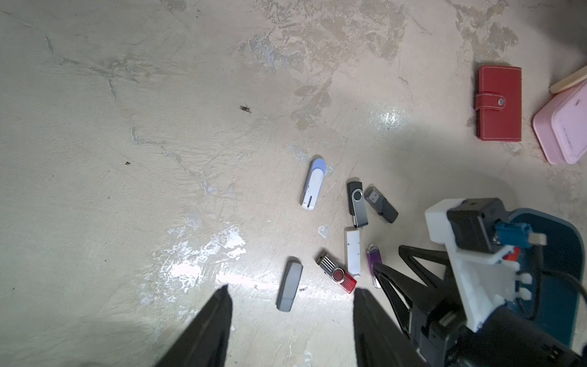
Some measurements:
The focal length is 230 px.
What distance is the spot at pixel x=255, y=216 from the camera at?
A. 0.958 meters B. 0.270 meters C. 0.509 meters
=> B
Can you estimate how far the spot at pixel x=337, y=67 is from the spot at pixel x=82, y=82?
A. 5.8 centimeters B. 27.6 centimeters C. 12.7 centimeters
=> B
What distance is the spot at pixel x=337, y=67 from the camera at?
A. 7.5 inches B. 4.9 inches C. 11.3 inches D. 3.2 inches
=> C
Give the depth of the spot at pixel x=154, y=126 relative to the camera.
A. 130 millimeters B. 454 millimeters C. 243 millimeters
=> C
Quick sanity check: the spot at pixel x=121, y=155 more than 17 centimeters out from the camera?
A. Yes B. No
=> A
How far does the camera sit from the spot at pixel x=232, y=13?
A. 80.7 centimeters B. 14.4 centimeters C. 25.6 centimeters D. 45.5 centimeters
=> C
